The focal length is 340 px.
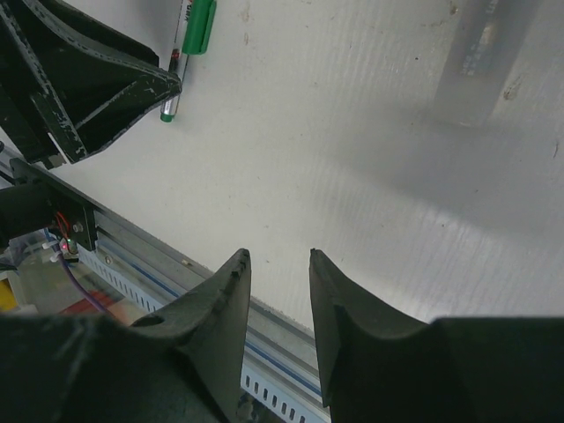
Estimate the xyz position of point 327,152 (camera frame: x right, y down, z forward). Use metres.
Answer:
(0.026, -0.036, 0.201)

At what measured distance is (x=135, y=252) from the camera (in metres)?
0.38

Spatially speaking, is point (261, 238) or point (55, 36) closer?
point (55, 36)

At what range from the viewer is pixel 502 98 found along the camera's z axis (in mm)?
145

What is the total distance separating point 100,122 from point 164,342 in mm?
198

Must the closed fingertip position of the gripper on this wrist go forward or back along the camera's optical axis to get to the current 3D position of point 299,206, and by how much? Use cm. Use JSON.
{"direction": "forward", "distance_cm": 7.7}

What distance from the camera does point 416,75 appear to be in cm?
16.1

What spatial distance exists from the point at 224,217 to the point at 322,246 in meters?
0.09

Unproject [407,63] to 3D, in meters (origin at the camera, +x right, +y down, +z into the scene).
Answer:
(0.059, -0.071, 0.161)

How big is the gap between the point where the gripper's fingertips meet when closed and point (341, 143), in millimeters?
81

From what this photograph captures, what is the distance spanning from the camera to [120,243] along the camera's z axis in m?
0.40

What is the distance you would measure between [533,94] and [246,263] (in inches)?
5.27

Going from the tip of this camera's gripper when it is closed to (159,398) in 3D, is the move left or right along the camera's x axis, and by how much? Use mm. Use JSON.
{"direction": "left", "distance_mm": 16}

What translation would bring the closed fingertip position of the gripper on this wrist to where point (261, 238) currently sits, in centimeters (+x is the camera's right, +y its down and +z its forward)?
(-1.5, 0.1, 10.7)

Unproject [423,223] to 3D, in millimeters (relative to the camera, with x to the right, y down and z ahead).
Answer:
(75, 5, 182)

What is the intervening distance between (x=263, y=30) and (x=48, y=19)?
0.11 metres

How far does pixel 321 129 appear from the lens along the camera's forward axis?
19.8cm

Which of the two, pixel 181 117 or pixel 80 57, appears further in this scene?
pixel 181 117

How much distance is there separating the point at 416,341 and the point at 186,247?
0.972ft

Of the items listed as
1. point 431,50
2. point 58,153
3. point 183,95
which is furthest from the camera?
point 183,95

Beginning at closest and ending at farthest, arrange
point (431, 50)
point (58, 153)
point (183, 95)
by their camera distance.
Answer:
1. point (431, 50)
2. point (58, 153)
3. point (183, 95)

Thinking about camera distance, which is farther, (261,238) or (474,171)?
(261,238)

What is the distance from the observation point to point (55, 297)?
69.9 cm

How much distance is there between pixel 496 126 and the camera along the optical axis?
0.15 m

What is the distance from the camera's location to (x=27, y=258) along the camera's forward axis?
0.69m

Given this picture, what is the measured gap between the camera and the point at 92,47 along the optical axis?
0.549 feet

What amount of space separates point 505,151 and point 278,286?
17.4 centimetres
